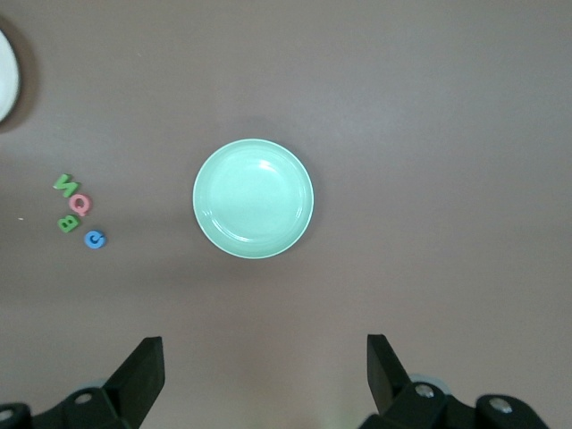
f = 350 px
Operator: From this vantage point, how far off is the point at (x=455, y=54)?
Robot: 0.554 meters
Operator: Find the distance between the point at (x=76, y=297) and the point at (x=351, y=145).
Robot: 0.561 meters
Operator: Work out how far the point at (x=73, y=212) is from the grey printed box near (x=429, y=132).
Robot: I'd need a view that shows the grey printed box, and this one doesn't.
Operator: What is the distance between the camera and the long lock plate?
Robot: I can't see the long lock plate here.
